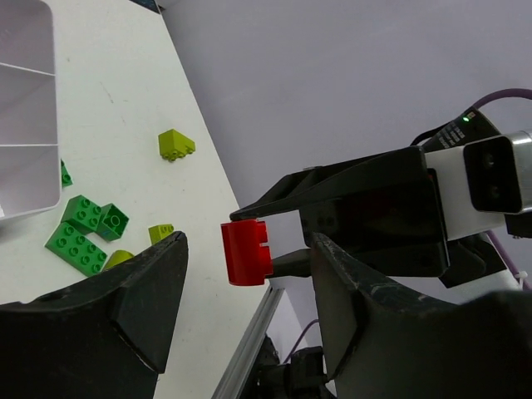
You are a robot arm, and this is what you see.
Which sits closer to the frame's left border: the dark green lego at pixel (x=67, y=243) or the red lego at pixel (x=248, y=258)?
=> The dark green lego
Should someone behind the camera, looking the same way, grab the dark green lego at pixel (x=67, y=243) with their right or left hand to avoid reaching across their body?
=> Left
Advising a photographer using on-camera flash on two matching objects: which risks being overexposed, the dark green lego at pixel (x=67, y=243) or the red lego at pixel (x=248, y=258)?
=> The red lego
